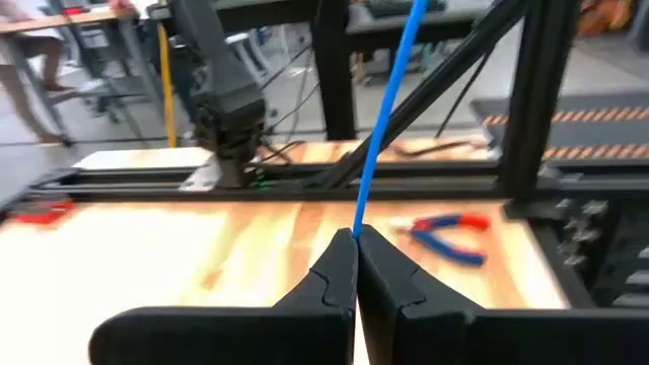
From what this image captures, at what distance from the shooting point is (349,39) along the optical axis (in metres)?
0.712

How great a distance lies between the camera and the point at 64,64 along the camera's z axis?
2663 millimetres

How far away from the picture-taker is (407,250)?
0.343 metres

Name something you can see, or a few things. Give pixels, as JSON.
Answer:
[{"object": "cord", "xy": [357, 225]}]

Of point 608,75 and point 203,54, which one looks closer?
point 203,54

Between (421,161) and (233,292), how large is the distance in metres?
0.294

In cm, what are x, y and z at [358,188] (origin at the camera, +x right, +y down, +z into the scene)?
(4.0, 0.3, 42.0)

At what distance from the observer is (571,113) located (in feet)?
6.911

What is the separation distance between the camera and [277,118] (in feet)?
8.587

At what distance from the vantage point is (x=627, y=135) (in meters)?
1.791

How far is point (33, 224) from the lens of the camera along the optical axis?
46.7cm

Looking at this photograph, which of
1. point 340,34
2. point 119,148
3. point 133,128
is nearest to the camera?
point 340,34

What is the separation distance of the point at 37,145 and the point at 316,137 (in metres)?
2.426

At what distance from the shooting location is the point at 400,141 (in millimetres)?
547

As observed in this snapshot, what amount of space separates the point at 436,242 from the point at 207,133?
0.975 ft

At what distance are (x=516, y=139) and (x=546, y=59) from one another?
84 mm

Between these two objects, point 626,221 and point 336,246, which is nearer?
point 336,246

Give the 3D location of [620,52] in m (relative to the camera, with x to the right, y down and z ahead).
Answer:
(2.795, -1.270, 3.104)
